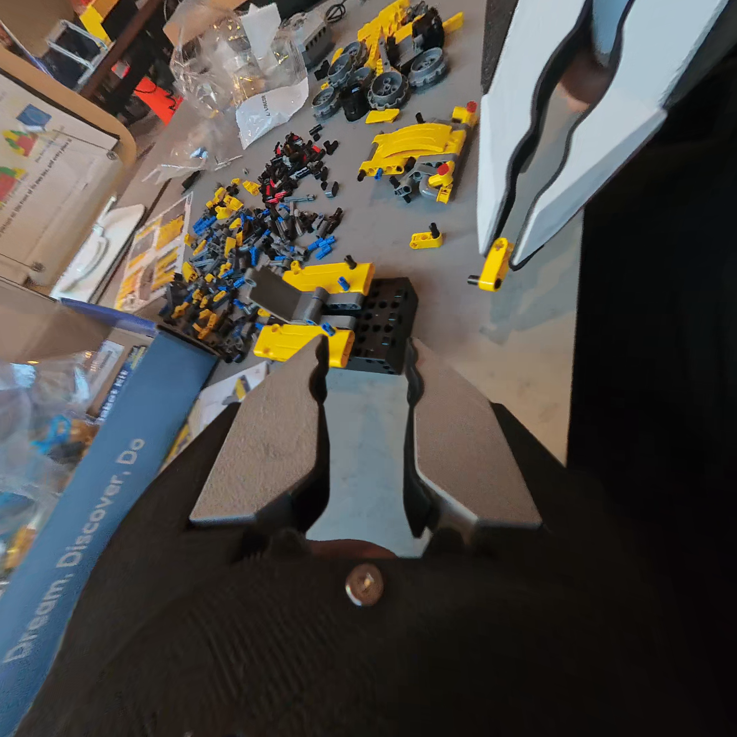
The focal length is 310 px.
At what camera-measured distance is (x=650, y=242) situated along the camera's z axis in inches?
9.80

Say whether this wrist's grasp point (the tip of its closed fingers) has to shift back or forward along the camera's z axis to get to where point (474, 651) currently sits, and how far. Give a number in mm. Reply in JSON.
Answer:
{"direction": "back", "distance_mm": 109}

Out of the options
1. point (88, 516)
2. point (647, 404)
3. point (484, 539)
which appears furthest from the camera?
point (647, 404)

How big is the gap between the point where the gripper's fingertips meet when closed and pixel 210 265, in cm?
26.9

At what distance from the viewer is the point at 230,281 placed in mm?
314

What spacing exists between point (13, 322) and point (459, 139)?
0.477m

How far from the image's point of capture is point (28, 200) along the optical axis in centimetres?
38.7

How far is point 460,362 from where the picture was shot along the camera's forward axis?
18.1cm

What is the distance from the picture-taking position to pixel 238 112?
16.48 inches

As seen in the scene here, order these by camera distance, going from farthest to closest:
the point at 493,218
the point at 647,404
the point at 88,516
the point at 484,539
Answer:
the point at 647,404 → the point at 88,516 → the point at 493,218 → the point at 484,539

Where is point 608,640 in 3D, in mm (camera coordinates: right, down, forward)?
(36, 40, 46)

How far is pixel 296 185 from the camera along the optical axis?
0.331 metres

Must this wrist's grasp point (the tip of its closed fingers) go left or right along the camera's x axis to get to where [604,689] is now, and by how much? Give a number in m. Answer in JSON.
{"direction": "right", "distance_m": 0.031}

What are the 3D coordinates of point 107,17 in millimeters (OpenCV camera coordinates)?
(-1158, -1558, 1373)

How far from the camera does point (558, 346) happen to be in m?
0.161

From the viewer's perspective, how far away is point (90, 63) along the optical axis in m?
1.341

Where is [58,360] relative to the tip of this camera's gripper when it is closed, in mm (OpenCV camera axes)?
(-311, 7, 158)

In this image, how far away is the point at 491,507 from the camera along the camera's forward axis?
65mm

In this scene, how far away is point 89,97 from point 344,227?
6.147 feet

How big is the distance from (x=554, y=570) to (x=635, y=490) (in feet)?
0.746

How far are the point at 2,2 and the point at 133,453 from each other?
2.080 metres

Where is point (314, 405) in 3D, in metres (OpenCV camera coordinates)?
(-0.016, 0.011, 0.093)

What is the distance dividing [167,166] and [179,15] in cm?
50.4

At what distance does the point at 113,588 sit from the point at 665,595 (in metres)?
0.265

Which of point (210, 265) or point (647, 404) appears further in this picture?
point (210, 265)

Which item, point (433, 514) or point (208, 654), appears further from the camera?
point (433, 514)
